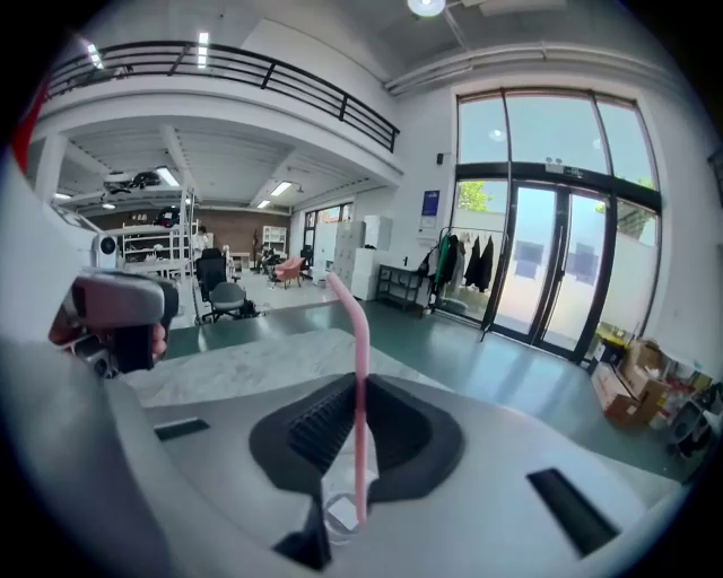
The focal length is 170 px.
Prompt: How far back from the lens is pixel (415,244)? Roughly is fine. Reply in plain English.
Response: From where the picture was taken, pixel (415,244) is about 115in away.

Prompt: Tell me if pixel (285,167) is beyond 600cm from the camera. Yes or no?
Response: No.

